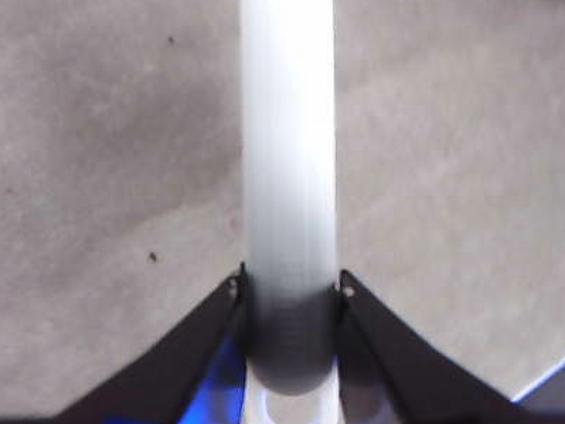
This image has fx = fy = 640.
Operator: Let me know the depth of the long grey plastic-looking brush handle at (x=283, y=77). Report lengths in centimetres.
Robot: 11 cm
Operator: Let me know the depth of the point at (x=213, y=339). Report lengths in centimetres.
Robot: 10 cm
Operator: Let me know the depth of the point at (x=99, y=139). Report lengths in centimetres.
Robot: 33 cm
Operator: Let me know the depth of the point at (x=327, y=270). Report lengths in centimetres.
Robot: 12 cm
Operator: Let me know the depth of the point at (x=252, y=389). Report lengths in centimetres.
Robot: 13 cm
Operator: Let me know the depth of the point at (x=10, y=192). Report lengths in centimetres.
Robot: 32 cm
